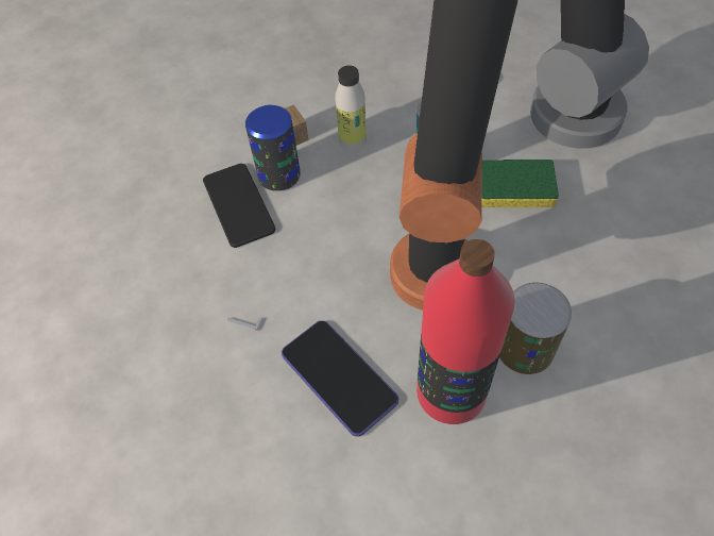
Tell me the distance between the camera and the sponge located at <519, 183>. (Unit: inches) Answer in a sentence.
It's about 40.2 inches away.
What distance separates the spot at <549, 415> from the camera? (Unit: inches) Tell me briefly.
Looks like 33.8 inches.
Let me know whether the phone located at <238, 205> is farther from the camera than 90 inches.
Nope.
Is the bottle located at <351, 109> or the spot at <177, 436> the nearer one? Answer in a sentence.
The spot at <177, 436> is the nearer one.
Please determine how far apart the bottle located at <351, 109> and the spot at <177, 436> are. (Unit: inches) Answer in a sentence.
My estimate is 20.5 inches.
From this vantage point, how far off is the spot at <141, 89>? (Unit: inches) Answer in a sentence.
I'd say 47.3 inches.
Tell me the distance between the camera and the spot at <294, 368>. (Unit: inches) Answer in a sentence.
I'd say 35.3 inches.
Depth reading at the spot at <287, 126>? (Unit: inches) Tell me briefly.
About 38.3 inches from the camera.
